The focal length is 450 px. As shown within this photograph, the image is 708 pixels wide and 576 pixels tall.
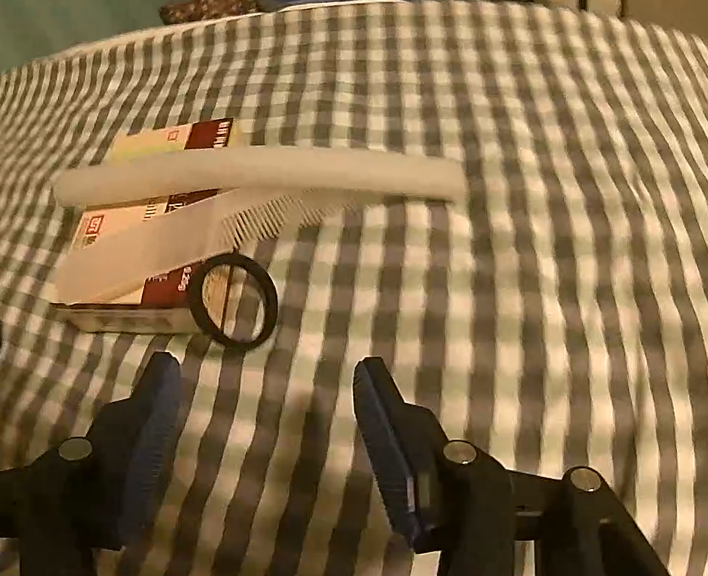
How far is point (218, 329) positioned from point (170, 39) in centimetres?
25.7

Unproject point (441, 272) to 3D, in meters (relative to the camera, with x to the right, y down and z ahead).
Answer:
(0.033, -0.006, 0.165)

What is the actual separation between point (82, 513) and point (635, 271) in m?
0.19

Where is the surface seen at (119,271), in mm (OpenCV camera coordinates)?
(-87, -5, 149)

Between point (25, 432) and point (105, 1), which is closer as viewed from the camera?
point (25, 432)

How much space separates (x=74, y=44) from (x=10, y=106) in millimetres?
690

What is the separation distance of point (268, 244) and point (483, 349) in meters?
0.09

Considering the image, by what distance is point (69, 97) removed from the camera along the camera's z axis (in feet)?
0.90

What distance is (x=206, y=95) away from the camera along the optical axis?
0.24 m

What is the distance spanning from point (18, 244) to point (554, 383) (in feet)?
0.91

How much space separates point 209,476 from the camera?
13.8cm

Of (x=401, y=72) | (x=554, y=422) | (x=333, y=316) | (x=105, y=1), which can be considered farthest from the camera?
(x=105, y=1)

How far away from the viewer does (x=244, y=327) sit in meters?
0.16

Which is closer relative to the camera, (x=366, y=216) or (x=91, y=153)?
(x=366, y=216)

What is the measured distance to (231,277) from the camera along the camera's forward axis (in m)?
0.16

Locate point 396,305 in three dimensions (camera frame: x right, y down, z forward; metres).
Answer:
(0.015, 0.006, 0.162)

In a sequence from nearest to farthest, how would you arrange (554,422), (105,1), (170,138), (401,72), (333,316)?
1. (554,422)
2. (333,316)
3. (170,138)
4. (401,72)
5. (105,1)

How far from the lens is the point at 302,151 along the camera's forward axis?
16.2cm

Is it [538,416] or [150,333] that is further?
[150,333]

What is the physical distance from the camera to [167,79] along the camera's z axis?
258 millimetres

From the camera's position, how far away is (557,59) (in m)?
0.21

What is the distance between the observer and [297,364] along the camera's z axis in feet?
0.51

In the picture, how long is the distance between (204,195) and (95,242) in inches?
1.97
